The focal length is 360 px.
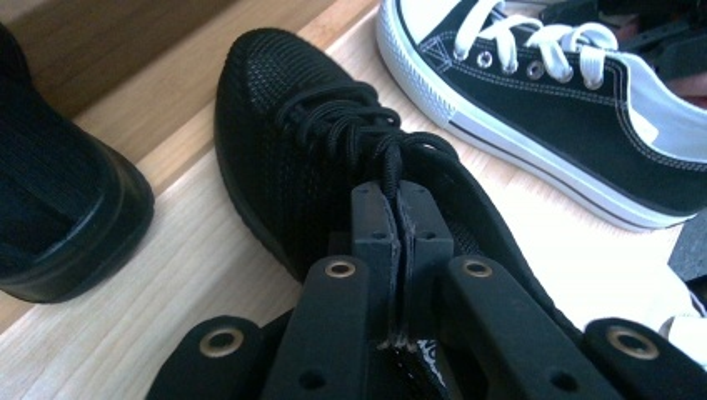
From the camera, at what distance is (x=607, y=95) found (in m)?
0.202

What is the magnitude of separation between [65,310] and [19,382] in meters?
0.037

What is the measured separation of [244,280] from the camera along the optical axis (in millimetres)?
213

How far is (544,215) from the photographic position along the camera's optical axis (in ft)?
0.809

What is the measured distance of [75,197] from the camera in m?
0.158

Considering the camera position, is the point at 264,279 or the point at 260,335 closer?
the point at 260,335

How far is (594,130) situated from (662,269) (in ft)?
0.376

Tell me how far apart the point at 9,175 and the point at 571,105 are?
27.4cm

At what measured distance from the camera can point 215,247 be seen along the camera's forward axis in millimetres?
217

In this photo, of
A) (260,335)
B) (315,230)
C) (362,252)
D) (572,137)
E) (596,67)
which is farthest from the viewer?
(572,137)

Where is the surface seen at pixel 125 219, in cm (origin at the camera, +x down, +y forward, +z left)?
(0.9, 18.1, 11.4)

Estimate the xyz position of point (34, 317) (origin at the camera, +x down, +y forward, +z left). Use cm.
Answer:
(6.4, 19.5, 17.3)

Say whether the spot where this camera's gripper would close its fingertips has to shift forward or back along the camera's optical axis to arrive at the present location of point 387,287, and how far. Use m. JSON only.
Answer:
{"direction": "back", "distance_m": 0.031}

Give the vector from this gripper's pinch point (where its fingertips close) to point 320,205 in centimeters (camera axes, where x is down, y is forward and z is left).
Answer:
(-0.5, 4.5, 2.4)

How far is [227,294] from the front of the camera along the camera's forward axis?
0.209 metres

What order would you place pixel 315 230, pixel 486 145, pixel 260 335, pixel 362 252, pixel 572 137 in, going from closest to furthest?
1. pixel 260 335
2. pixel 362 252
3. pixel 315 230
4. pixel 572 137
5. pixel 486 145

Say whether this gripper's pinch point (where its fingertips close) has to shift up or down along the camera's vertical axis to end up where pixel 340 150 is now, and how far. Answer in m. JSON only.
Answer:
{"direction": "up", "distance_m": 0.028}

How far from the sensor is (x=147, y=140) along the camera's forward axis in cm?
23.2

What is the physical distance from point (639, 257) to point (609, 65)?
0.134 metres

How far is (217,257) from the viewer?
216 millimetres

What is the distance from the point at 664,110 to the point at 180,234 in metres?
0.308

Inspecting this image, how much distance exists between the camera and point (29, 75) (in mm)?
241

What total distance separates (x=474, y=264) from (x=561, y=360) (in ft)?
0.089

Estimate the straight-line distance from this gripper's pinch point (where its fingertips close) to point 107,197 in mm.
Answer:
140

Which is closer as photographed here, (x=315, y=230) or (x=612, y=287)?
(x=315, y=230)

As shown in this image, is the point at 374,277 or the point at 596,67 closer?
the point at 374,277

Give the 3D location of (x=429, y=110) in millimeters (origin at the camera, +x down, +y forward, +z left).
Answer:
(-63, 255, -53)
